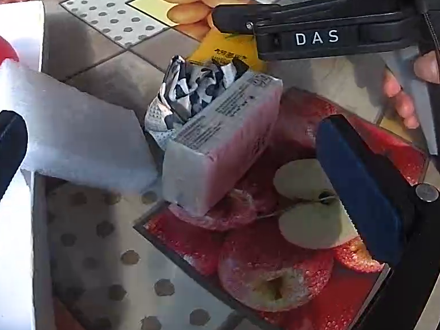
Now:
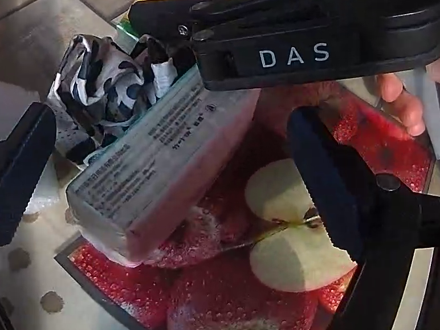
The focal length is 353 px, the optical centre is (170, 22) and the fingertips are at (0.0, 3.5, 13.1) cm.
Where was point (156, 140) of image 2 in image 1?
[220, 113]
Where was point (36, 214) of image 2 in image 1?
[119, 198]
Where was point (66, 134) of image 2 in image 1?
[158, 134]
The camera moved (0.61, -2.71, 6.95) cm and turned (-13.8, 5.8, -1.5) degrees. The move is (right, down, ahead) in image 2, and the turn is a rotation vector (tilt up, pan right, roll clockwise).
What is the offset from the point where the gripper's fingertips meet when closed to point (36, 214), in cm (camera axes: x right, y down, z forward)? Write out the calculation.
In image 1: (119, 198)
Lens distortion: too large to triangulate
Estimated depth ≈ 12.1 cm
Right of the camera ≈ -5.5 cm
Down from the camera ≈ 7.8 cm
Offset = (right, down, depth) − fingertips = (-5.5, 7.8, 12.1) − (0.0, 3.5, 13.1) = (-5.5, 4.3, -1.0) cm
Would closing now pinch that exact spot? no
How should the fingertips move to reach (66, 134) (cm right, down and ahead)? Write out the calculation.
In image 1: (158, 134)
Lens distortion: noticeable, but triangulation still works here
Corrected for the turn = (158, 134) rotated by (13.8, -5.8, 1.5) degrees = (121, 45)
Shift in y = 45 − 134 = -89 px
Pixels from centre = 45 − 22 = 23 px
Depth = (focal length × move down − pixels from centre × move ahead) / shift = (353 × (-2.71) − 23 × 6.95) / (-89) = (-956.63 − 159.85) / (-89) = -1116.48 / (-89) = 12.5 cm
Right of the camera ≈ -4.0 cm
Down from the camera ≈ 4.3 cm
Offset = (right, down, depth) − fingertips = (-4.0, 4.3, 12.5) − (0.0, 3.5, 13.1) = (-4.0, 0.8, -0.6) cm
Would closing now pinch that exact spot? maybe
